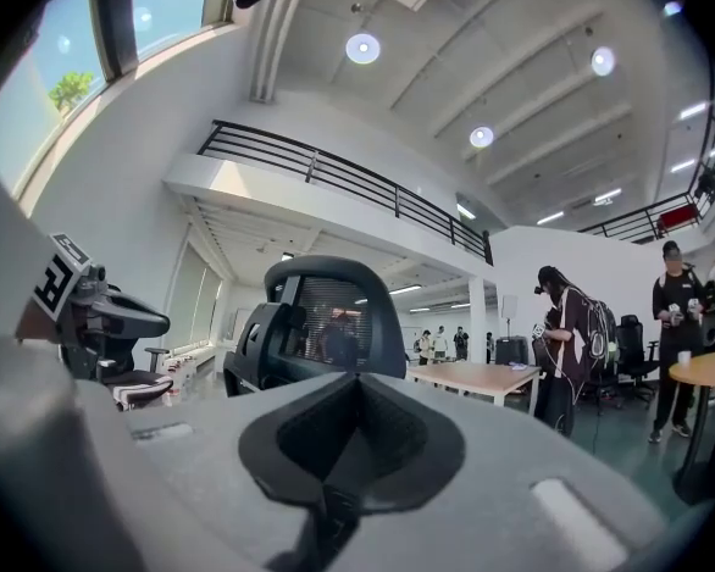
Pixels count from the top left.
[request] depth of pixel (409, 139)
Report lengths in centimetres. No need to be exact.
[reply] 332 centimetres.
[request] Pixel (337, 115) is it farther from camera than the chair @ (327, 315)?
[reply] yes
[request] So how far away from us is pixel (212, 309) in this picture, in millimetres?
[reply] About 4552 millimetres from the camera.
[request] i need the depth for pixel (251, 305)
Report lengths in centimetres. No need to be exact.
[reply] I'd say 570 centimetres.
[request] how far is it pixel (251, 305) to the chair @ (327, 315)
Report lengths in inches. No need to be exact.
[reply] approx 256 inches
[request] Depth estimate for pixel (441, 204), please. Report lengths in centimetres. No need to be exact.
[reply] 360 centimetres from the camera.
